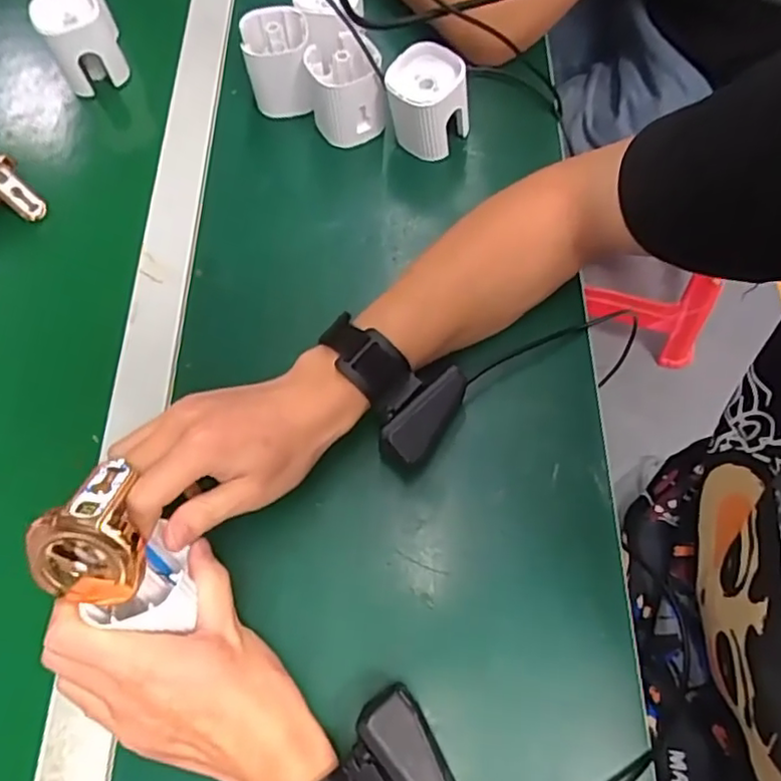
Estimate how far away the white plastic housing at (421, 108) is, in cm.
49.7
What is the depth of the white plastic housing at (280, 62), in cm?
52.1
